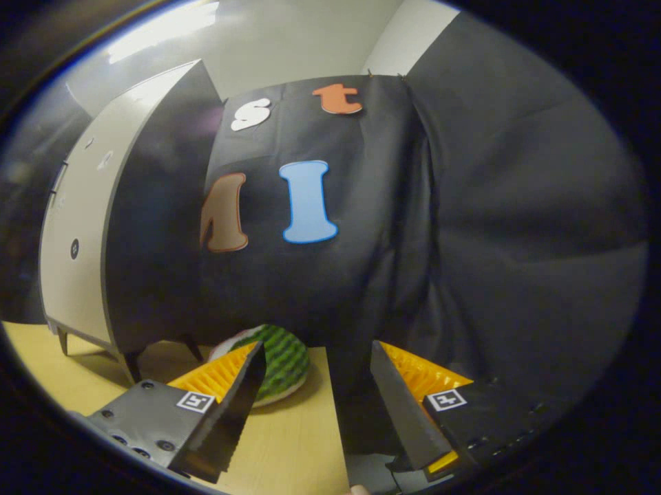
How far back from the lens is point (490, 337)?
17.0 in.

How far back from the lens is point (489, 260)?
18.8 in.

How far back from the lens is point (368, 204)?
26.9 in.

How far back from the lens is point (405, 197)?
27.0 in.

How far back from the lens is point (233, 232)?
27.7 in.

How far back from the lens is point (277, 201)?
28.0 in.

